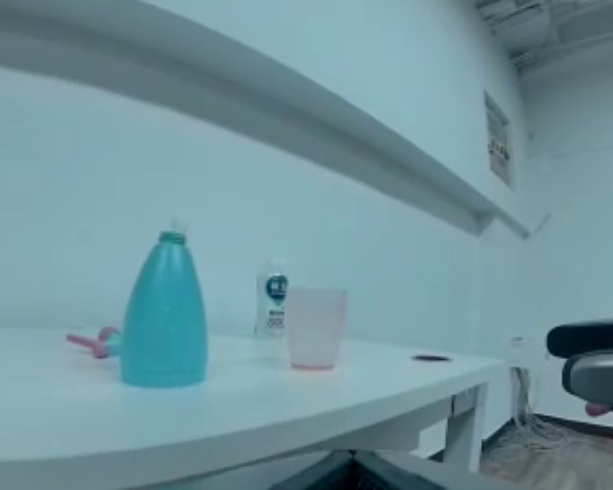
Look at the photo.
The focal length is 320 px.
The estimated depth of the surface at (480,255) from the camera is 1786 mm.
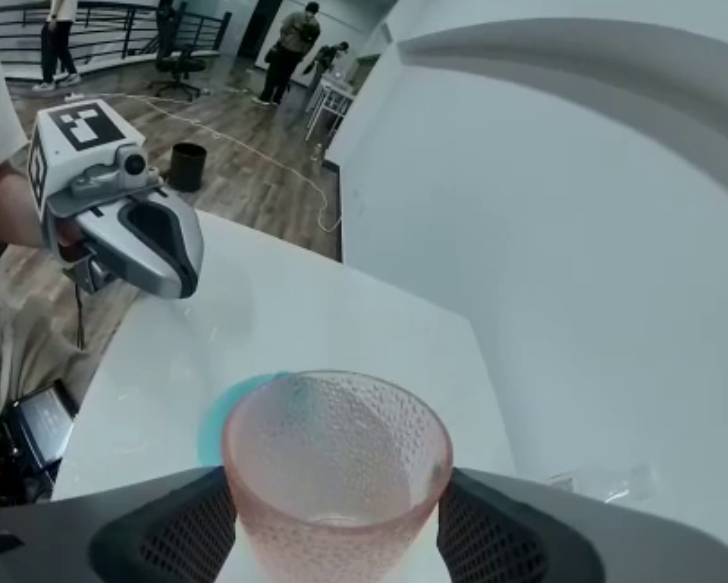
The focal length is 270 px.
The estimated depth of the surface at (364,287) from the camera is 475 mm.
